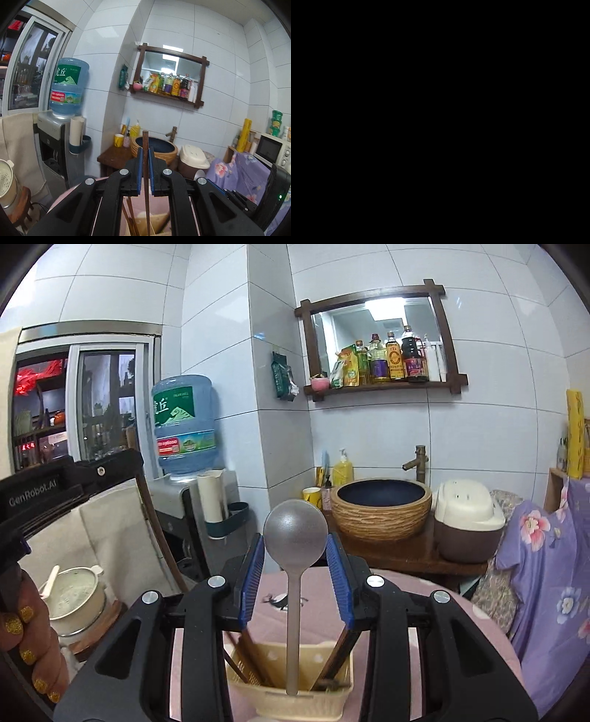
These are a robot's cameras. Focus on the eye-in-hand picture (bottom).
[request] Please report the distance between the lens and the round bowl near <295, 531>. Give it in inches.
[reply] Around 5.2 inches.
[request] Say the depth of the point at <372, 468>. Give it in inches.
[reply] Maybe 41.5 inches.
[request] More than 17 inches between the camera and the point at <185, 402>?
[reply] Yes
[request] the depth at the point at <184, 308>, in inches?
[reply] 35.4 inches from the camera.
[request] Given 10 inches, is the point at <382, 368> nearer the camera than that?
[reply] No
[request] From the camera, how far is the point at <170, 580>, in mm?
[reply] The depth is 981 millimeters.
